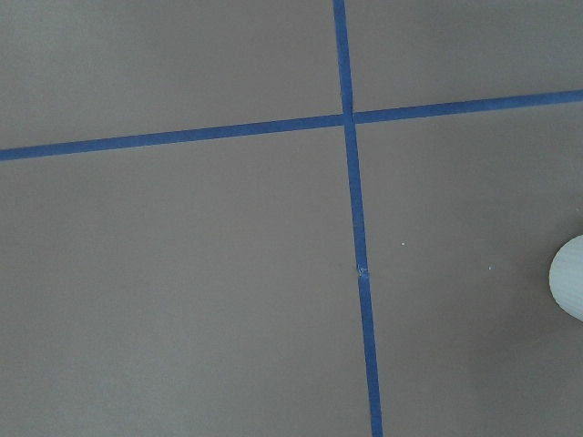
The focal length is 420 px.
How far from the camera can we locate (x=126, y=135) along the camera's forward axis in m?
0.38

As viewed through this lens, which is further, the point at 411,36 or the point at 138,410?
the point at 138,410

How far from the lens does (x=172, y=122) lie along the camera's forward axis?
0.37m

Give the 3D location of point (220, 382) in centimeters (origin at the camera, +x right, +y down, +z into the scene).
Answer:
(-6.5, 14.7, 38.5)

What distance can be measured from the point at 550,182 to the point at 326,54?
223 millimetres

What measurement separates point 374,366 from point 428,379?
4.9 cm

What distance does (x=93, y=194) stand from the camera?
38.0 centimetres

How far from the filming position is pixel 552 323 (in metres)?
0.37

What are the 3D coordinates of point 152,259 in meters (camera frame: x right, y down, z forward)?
(-0.125, 0.034, 0.381)

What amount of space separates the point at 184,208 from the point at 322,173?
127 millimetres

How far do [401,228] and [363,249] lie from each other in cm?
3.8

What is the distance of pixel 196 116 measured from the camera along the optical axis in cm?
37.3

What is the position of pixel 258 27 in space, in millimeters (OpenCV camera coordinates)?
(-29, -168, 367)

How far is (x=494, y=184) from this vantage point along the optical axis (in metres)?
0.37

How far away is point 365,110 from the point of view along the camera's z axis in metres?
0.37

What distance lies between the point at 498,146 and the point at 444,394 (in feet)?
0.74

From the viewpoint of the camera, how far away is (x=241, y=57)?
1.210ft

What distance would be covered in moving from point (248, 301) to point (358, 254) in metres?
0.11

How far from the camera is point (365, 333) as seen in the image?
1.242ft
